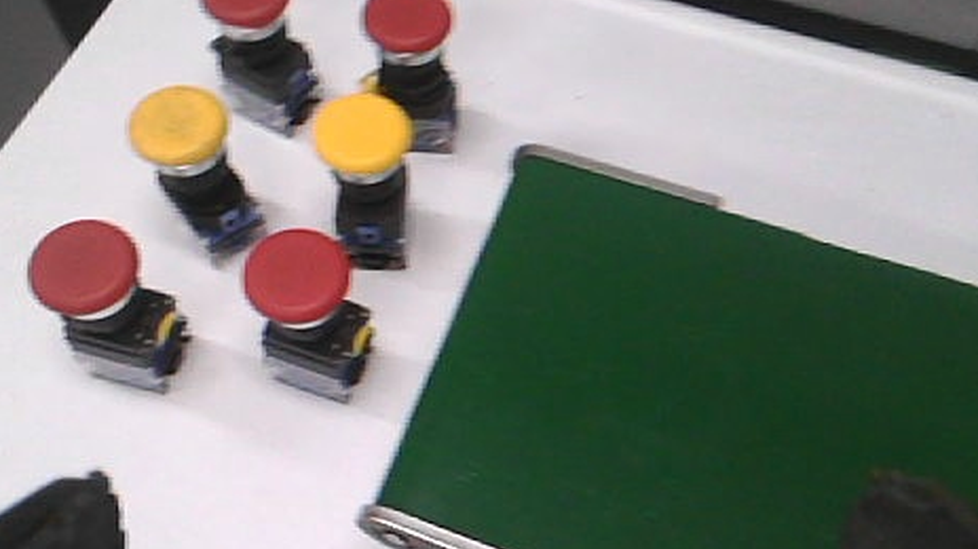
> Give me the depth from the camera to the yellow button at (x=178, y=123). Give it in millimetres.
393 millimetres from the camera.
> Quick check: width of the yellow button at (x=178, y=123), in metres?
I'd put it at 0.04 metres.
